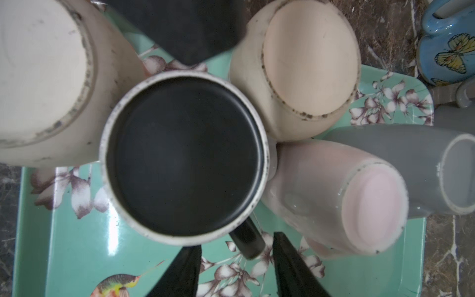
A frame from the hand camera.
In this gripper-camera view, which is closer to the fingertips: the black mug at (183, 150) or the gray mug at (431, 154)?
the black mug
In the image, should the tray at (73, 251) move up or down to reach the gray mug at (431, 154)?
up
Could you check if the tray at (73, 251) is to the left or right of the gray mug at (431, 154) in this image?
left
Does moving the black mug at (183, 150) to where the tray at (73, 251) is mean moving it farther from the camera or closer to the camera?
farther
